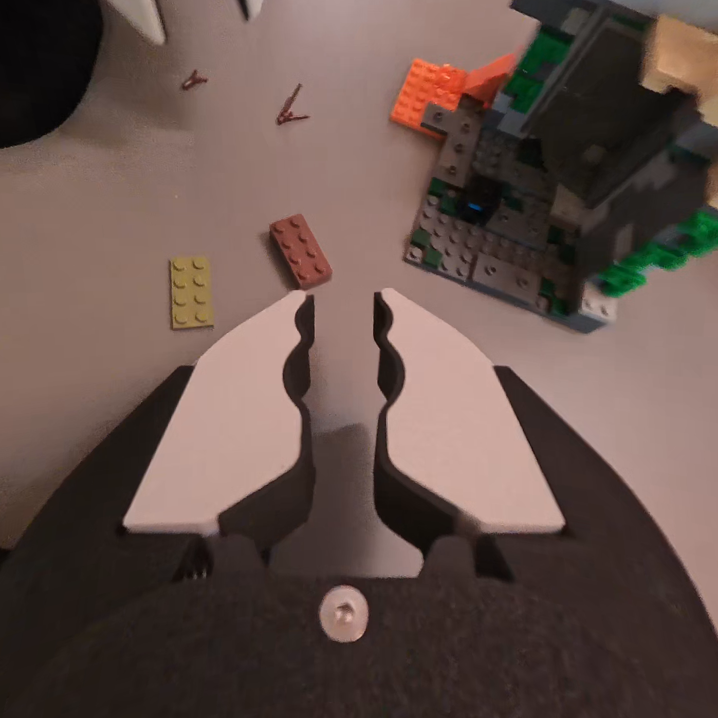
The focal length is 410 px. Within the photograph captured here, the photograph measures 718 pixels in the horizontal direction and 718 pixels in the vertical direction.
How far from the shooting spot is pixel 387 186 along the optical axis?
20.5cm

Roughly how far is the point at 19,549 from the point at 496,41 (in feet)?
1.069

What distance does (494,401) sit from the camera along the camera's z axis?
0.088 meters

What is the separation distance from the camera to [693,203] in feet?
0.470

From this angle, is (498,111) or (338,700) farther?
(498,111)

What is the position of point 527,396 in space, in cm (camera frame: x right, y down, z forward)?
(3.5, 0.7, 8.9)

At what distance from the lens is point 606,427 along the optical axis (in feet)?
0.636

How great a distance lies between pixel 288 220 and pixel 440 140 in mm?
104

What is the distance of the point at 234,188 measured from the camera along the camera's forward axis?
18.9 centimetres

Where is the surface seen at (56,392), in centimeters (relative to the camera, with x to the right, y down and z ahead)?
(-11.5, 1.2, 15.4)

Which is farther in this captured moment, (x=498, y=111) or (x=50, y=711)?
(x=498, y=111)

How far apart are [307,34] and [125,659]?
0.282 m

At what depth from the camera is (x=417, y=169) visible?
21.1 cm

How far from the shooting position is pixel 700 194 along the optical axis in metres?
0.141

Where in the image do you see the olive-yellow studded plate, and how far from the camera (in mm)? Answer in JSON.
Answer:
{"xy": [192, 293], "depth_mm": 171}

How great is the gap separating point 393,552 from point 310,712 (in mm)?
125

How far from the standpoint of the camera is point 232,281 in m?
0.178
